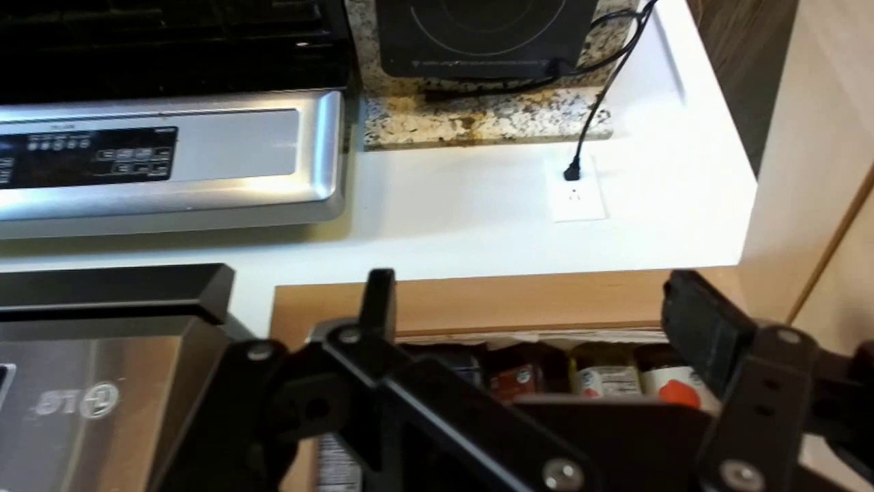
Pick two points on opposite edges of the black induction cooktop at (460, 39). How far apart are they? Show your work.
Actual span ≈ 28.4 cm
Edges: (379, 39), (584, 39)
Span in the image = 584 - 379 = 205 px
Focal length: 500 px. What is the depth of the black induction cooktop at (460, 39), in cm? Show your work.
Distance = focal length · actual span / span in the image = 500 · 28.4 / 205 = 69.3 cm
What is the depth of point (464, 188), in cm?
79.3
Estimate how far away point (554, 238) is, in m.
0.748
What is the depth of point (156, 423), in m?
0.256
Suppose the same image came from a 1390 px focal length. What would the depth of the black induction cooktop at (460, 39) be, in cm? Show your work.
Distance = focal length · actual span / span in the image = 1390 · 28.4 / 205 = 192.6 cm
